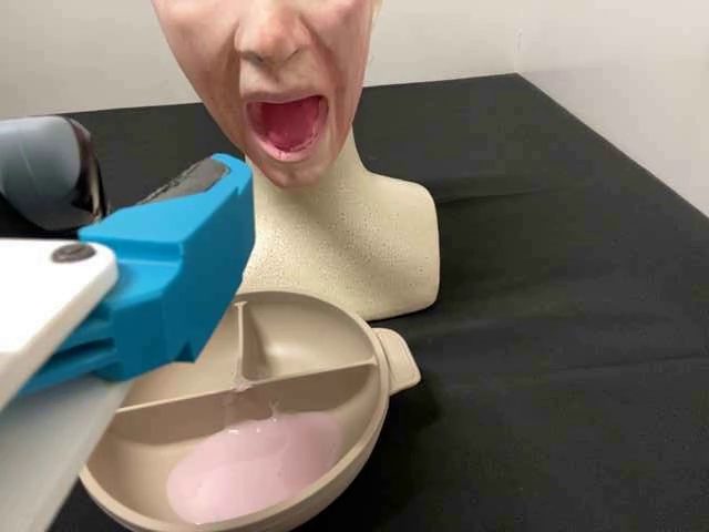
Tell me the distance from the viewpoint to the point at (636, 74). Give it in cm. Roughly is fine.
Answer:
55cm
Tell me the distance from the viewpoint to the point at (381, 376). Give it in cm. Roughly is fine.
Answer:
27cm
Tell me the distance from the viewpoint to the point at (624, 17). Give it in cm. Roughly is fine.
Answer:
57cm
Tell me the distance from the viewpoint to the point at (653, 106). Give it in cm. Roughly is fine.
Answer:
53cm
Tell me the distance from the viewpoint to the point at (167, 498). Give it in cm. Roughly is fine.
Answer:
27cm
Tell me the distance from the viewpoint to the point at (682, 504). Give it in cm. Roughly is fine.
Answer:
25cm
